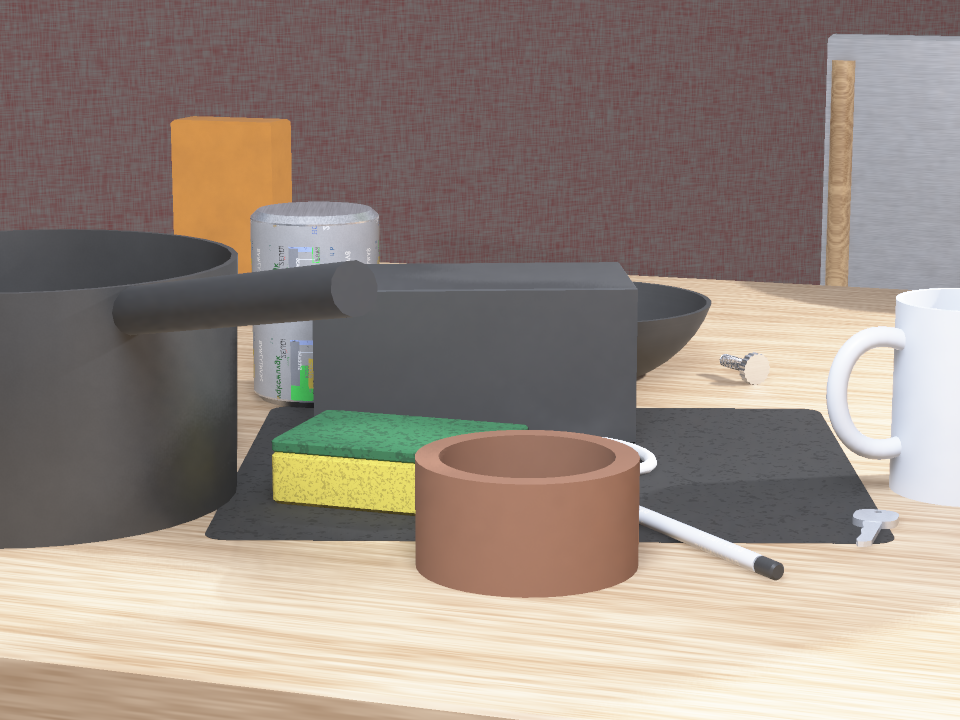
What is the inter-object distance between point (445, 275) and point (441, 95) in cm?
375.0

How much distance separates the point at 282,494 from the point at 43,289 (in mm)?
196

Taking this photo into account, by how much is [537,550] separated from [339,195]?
3.988 metres

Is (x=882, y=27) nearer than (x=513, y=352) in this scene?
No

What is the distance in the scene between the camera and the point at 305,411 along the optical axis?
122.2cm

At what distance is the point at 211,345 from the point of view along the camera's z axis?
0.996 m

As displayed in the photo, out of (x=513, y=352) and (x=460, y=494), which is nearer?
(x=460, y=494)

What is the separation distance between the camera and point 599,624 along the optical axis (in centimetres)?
85.2

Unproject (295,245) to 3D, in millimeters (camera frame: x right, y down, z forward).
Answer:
(-104, -64, 1209)

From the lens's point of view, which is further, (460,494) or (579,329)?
(579,329)

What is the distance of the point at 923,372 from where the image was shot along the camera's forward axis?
101.9cm

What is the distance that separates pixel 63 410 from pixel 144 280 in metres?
0.182

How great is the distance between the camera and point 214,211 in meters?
2.934

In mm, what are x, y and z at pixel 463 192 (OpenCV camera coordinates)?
(-38, -384, 4942)

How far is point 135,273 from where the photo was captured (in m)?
1.117

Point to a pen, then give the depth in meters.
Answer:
[711,544], 0.940 meters

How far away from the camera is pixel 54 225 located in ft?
15.081

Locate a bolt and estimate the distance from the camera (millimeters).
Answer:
(748, 367), 1286 millimeters

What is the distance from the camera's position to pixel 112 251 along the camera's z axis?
1119 millimetres
